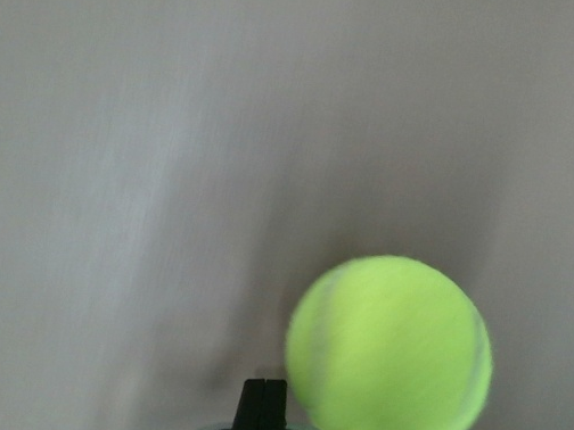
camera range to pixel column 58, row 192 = 15.8 centimetres
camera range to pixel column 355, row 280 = 14.7 centimetres
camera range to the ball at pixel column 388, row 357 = 14.4 centimetres
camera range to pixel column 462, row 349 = 14.5 centimetres
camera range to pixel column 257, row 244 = 16.3 centimetres
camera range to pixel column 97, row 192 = 15.9 centimetres
